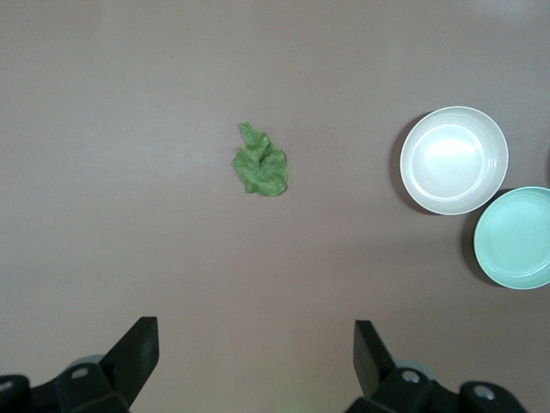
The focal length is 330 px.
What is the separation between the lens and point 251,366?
692 mm

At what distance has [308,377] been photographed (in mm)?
693

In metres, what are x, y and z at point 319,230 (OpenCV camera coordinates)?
(0.081, 0.039, 0.652)

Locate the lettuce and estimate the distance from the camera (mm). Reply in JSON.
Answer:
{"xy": [261, 163], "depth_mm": 629}

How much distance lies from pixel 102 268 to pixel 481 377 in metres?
0.811

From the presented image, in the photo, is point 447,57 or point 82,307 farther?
point 82,307

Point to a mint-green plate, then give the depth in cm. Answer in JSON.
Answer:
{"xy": [516, 237], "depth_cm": 64.2}

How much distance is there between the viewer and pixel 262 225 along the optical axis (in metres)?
0.653

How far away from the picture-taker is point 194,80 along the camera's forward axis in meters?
0.620

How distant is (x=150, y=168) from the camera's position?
0.642m

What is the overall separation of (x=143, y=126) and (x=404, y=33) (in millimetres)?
513

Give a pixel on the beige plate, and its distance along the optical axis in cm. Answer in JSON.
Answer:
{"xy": [454, 159], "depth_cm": 61.9}

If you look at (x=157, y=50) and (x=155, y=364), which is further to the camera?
(x=157, y=50)

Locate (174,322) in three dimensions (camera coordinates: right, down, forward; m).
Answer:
(-0.213, 0.230, 0.682)

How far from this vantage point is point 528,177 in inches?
24.88

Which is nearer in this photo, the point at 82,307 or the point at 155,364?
the point at 155,364

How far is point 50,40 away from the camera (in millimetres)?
615

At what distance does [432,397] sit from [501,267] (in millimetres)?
679

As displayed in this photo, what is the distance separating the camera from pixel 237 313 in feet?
2.223

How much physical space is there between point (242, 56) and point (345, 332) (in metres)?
0.575
